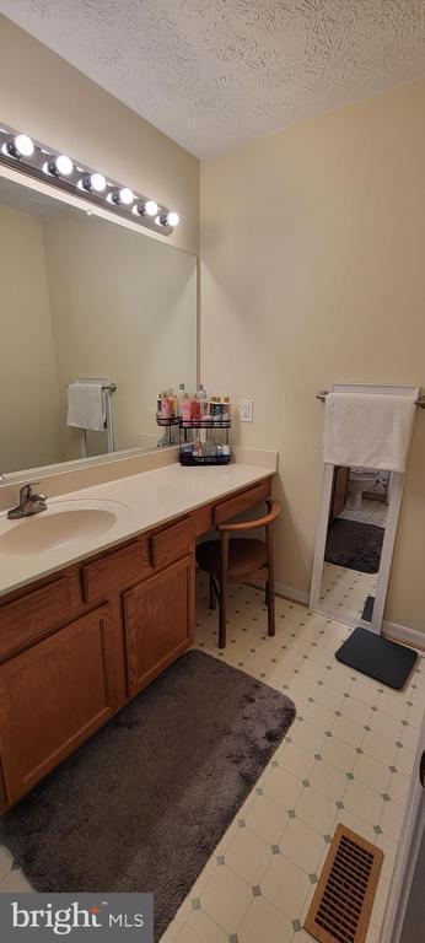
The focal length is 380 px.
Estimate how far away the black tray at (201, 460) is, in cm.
215.0
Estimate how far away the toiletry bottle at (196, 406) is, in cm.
213.3
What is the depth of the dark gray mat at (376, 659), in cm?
176.3
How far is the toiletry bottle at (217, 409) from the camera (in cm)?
213.7
